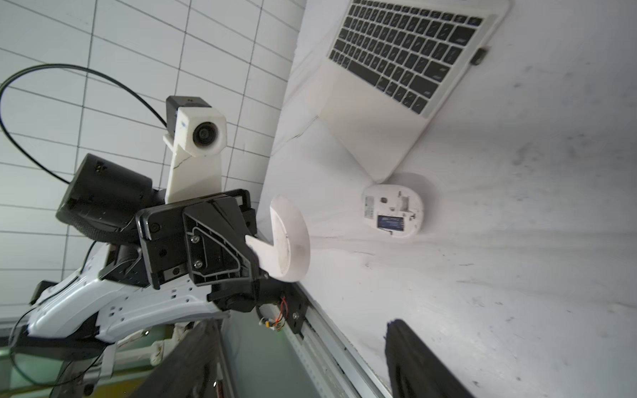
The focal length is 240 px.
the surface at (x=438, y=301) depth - 264mm
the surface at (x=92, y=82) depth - 500mm
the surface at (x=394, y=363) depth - 94mm
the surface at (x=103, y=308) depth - 364mm
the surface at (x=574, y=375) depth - 184mm
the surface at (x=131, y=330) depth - 390mm
